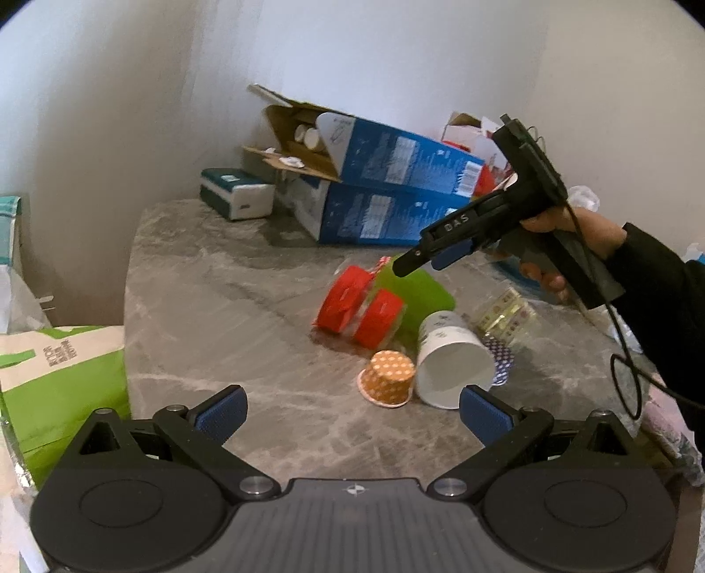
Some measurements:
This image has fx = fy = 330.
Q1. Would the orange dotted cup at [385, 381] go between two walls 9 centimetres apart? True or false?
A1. True

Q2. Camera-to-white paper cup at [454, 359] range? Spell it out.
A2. Twenty-six centimetres

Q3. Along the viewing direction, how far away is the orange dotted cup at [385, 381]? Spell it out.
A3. Twenty-six centimetres

